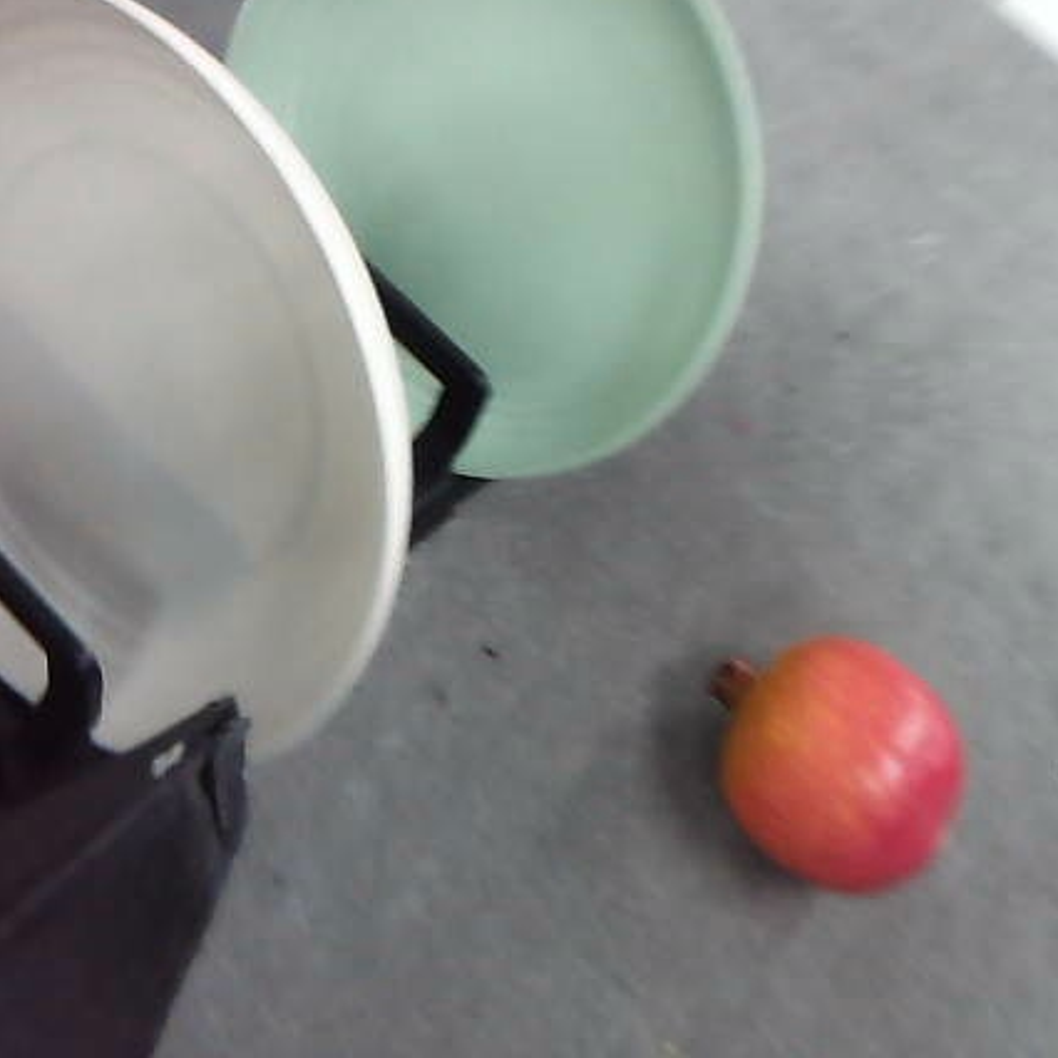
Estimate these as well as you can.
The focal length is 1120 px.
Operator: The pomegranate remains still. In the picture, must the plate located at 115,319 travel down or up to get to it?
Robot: Down.
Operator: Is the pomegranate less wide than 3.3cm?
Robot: No.
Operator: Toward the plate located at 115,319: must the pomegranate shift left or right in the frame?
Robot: Left.
